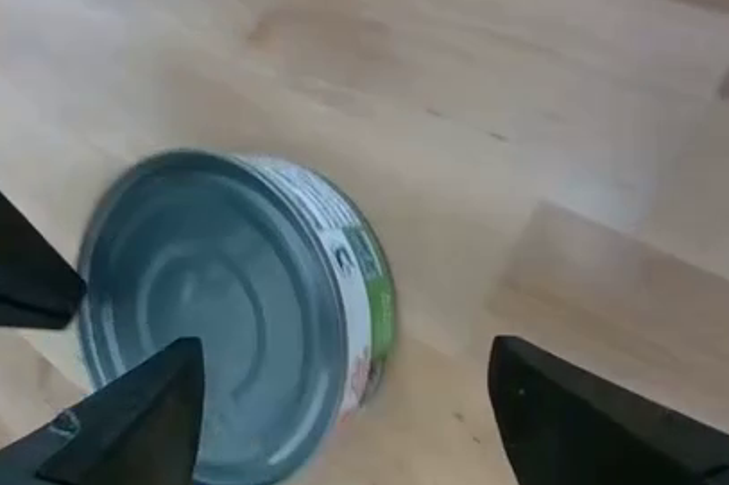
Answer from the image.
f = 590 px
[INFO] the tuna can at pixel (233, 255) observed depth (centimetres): 13
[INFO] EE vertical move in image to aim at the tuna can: up
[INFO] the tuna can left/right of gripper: left
